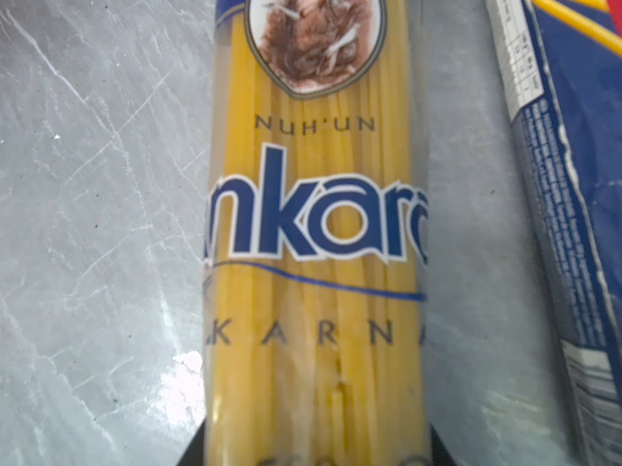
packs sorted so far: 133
Q: Which of pixel 116,328 and the ankara bag seen at 317,222 is at the greater distance from the camera? Reply in plain English.
A: Pixel 116,328 is the farther one.
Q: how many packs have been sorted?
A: 133 packs
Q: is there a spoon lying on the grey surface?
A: No, there's no spoon in view.
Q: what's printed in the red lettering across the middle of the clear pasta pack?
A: lettering is dark blue, reads Ankara
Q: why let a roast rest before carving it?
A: Resting lets the juices settle so the meat stays moister when cut.
Q: Give the 3D distance separating pixel 573,280 and the ankara bag seen at 317,222. Answer in mm. Reply in plain English.
A: Around 83mm, point to point.
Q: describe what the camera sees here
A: A clear pack of long yellow pasta lies on a grey marbled surface, with part of a blue package at the right edge.
Q: Depth to pixel 573,280, please. Answer in mm. Reply in plain English.
A: It's about 102mm away.
